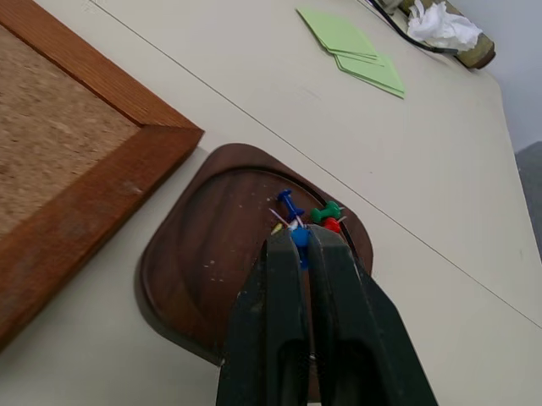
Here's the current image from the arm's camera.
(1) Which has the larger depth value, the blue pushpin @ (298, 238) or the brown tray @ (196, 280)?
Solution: the brown tray
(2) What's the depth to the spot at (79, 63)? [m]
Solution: 0.137 metres
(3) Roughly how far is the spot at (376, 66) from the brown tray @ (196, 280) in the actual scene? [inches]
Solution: 12.2 inches
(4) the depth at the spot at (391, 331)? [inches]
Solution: 2.4 inches
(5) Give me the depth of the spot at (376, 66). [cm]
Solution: 33.8 centimetres
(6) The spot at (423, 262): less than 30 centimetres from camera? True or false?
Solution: true
